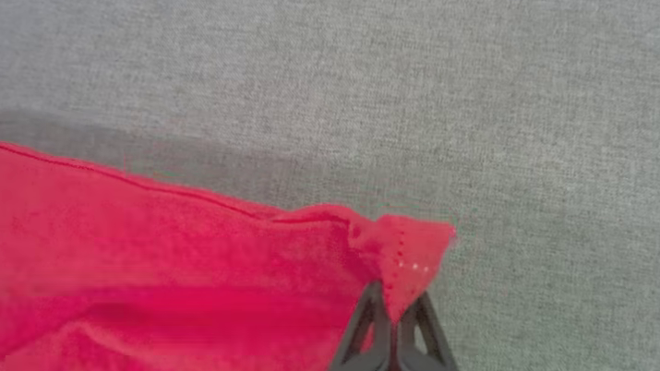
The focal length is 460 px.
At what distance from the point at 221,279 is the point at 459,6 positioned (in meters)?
0.141

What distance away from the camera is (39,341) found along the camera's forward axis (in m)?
0.158

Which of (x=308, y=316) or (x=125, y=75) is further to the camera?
(x=125, y=75)

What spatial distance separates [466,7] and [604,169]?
0.085m

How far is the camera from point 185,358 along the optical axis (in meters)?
0.147

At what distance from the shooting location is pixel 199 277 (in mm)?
150

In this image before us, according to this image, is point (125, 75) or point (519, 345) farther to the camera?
point (125, 75)

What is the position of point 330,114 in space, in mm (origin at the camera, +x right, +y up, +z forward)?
(0, 27, 182)

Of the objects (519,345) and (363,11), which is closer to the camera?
(519,345)

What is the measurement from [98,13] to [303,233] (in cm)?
14.7

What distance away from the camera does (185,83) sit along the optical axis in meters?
0.198

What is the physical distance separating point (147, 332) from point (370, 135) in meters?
0.104

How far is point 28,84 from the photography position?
0.212 metres

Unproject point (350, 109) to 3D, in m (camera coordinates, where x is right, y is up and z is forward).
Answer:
(0.008, 0.029, 0.182)

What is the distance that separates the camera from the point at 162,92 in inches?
7.81

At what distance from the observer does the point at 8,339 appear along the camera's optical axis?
0.159 m

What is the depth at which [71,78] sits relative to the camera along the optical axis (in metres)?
0.209

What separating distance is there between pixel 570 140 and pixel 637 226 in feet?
0.130

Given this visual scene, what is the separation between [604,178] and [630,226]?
2.0cm

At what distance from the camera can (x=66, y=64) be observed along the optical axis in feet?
0.696

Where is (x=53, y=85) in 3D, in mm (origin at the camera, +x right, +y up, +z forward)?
(-114, 41, 210)
